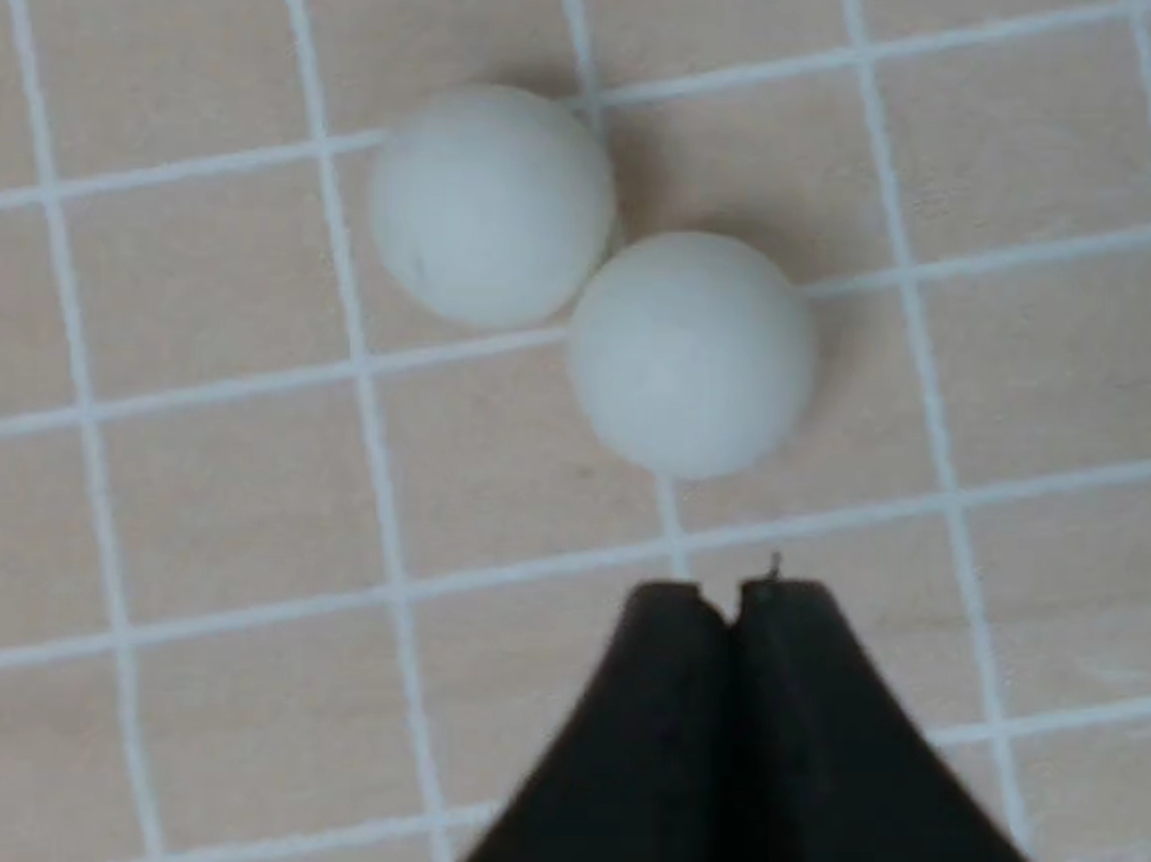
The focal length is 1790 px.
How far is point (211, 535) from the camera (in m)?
0.304
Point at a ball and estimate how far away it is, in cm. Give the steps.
Position in the image: (688, 324)
Edge pixels: (569, 356), (818, 356)
Size in pixels = 818 - 569 = 249 px
Real size ≈ 3.8 cm
Distance = focal length × real size / size in pixels = 1790 × 3.8 / 249 = 27.3 cm
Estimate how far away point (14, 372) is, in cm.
30.8
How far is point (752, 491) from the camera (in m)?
0.302
